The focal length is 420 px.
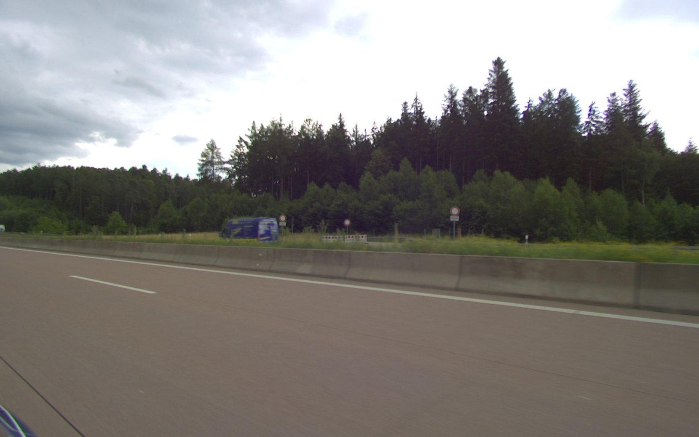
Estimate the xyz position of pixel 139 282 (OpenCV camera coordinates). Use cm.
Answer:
(-604, 180, 1215)

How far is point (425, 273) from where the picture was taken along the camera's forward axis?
34.2 ft

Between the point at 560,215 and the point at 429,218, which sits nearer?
the point at 560,215

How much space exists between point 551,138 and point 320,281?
71254mm

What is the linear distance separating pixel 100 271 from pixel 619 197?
61643mm

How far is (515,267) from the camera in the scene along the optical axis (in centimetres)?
901

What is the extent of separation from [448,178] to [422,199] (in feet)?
18.3

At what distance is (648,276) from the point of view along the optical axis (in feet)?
24.4

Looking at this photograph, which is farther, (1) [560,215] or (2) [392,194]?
(2) [392,194]

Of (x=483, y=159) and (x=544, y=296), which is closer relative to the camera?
(x=544, y=296)

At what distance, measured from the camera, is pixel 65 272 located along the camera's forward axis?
1572cm

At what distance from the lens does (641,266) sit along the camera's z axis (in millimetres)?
7571

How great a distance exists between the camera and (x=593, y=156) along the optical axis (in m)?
74.3

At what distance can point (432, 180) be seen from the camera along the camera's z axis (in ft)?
230

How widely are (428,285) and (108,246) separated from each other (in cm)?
2123

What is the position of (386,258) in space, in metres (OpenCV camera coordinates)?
(1.00, 1.06, 11.30)

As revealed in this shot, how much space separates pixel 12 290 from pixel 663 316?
1432 cm

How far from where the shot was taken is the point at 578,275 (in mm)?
8190

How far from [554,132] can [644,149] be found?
17240 mm

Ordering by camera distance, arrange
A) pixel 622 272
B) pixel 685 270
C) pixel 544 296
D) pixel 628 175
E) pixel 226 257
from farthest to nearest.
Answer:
1. pixel 628 175
2. pixel 226 257
3. pixel 544 296
4. pixel 622 272
5. pixel 685 270

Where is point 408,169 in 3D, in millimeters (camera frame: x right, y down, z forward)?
(10633, -8636, 75998)

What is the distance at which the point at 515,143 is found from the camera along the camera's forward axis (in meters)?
73.4

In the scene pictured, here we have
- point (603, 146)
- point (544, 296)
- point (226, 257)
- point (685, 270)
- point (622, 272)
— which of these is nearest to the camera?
point (685, 270)
